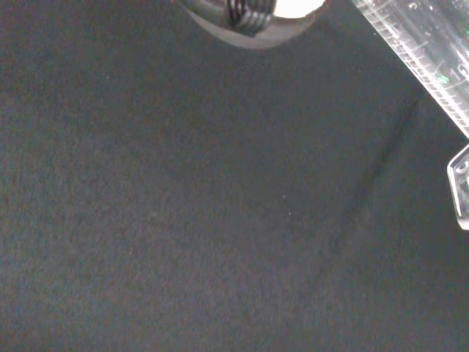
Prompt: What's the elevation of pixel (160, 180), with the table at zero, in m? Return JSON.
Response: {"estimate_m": 0.000}

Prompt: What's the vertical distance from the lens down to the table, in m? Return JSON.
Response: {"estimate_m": 0.273}

